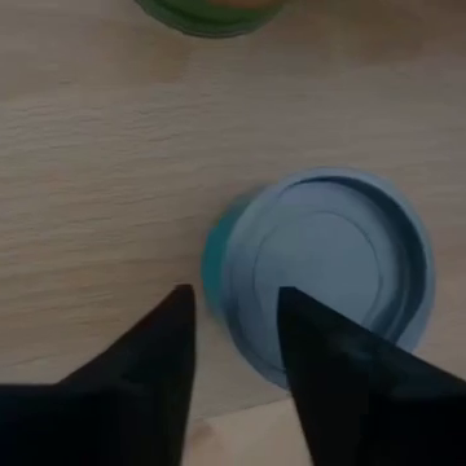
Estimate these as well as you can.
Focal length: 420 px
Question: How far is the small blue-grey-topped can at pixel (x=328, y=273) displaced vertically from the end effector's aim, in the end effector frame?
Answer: 0.9 centimetres up

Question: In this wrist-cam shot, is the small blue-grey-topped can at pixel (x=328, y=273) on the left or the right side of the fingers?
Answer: right

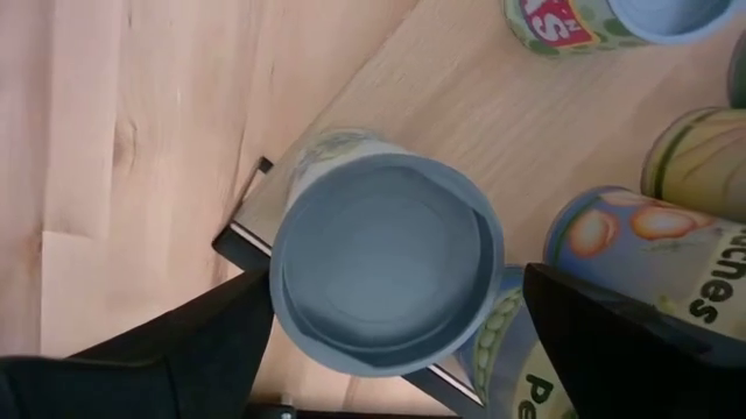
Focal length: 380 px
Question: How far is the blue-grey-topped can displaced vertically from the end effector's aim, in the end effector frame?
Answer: 0.5 centimetres up

